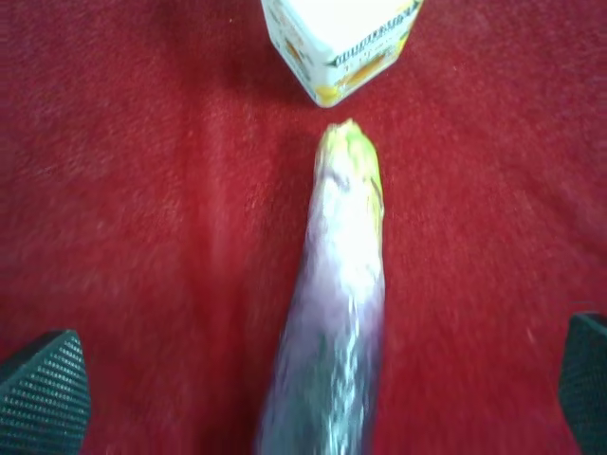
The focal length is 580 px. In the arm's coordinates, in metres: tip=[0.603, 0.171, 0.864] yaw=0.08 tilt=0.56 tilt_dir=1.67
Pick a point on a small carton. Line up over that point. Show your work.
Small carton: pixel (341, 43)
Where the gripper would land: (321, 343)
Offset right in the image ≈ 0.009 m
Offset up in the image ≈ 0.088 m
Image right, in the arm's axes = (cos(yaw), sin(yaw)) = (cos(0.08), sin(0.08)) = (0.997, 0.080)
Image up, in the arm's axes = (-sin(yaw), cos(yaw)) = (-0.080, 0.997)
Move = offset right × image right + offset up × image up = 0.009 × (0.997, 0.080) + 0.088 × (-0.080, 0.997) = (0.002, 0.088) m
Goal = tip + move = (0.603, 0.171) + (0.002, 0.088) = (0.605, 0.259) m
Length of the move = √(0.002² + 0.088²) = 0.088 m
Lined up already (within 0.02 m)? 0.088 ≥ 0.02, so no
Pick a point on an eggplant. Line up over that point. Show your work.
Eggplant: pixel (336, 312)
Where the gripper would land: (321, 343)
Offset right in the image ≈ 0.006 m
Offset up in the image ≈ 0.011 m
Image right, in the arm's axes = (cos(yaw), sin(yaw)) = (cos(0.08), sin(0.08)) = (0.997, 0.080)
Image up, in the arm's axes = (-sin(yaw), cos(yaw)) = (-0.080, 0.997)
Move = offset right × image right + offset up × image up = 0.006 × (0.997, 0.080) + 0.011 × (-0.080, 0.997) = (0.005, 0.011) m
Goal = tip + move = (0.603, 0.171) + (0.005, 0.011) = (0.608, 0.182) m
Length of the move = √(0.005² + 0.011²) = 0.012 m
Lined up already (within 0.02 m)? 0.012 < 0.02, so yes
